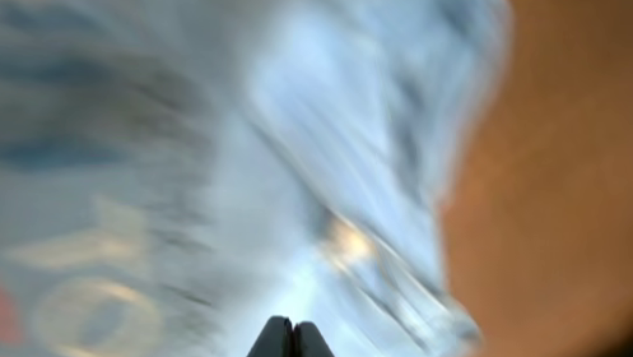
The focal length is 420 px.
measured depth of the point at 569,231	26.9 cm.
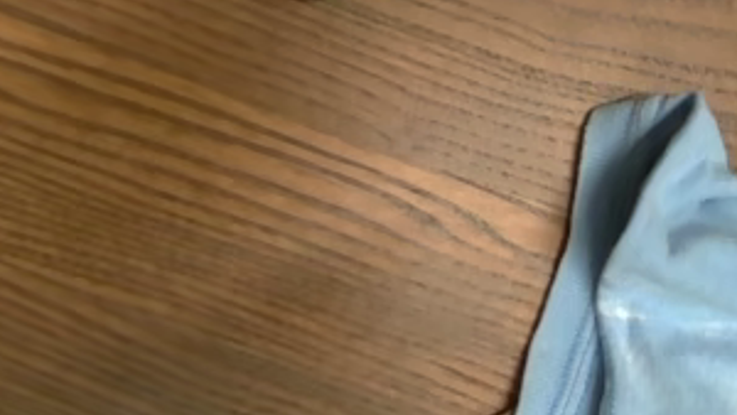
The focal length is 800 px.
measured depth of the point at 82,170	23.8 cm.
